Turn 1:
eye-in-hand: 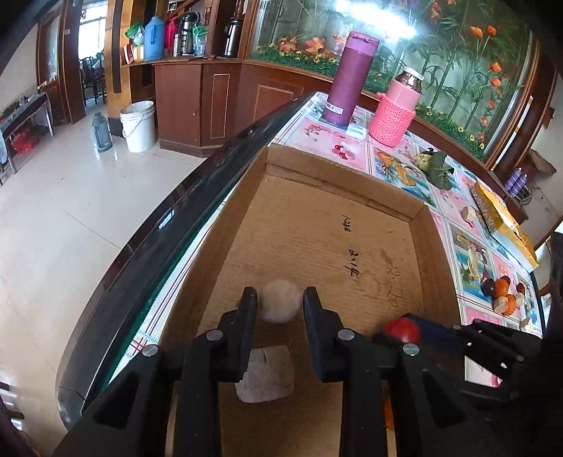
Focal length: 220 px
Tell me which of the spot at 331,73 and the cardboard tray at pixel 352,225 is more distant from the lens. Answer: the spot at 331,73
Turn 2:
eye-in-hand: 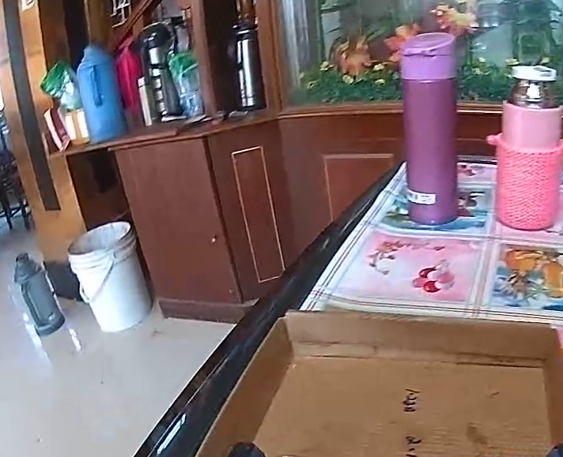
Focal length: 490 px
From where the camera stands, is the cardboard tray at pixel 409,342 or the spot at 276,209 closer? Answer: the cardboard tray at pixel 409,342
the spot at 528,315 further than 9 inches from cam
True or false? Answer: true
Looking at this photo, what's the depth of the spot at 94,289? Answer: approximately 73.9 inches
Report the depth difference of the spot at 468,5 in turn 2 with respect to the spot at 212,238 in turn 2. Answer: approximately -18.3 inches
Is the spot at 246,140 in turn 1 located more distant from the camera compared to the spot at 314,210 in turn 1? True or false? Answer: true
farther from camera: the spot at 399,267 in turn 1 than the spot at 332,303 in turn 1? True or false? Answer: true
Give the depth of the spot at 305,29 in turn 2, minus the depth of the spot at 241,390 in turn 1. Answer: 55.4 inches
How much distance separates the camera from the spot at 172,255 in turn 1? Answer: approximately 6.2 inches
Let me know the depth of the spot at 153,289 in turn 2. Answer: approximately 81.1 inches
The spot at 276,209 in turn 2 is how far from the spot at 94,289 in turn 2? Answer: approximately 32.6 inches
